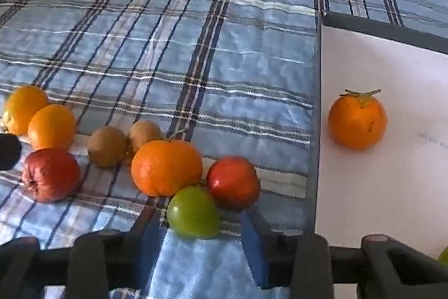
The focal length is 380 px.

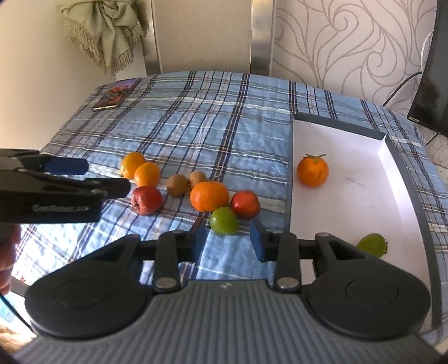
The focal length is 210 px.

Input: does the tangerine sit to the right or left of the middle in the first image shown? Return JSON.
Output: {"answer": "right"}
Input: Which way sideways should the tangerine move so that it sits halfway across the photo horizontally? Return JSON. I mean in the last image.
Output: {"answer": "left"}
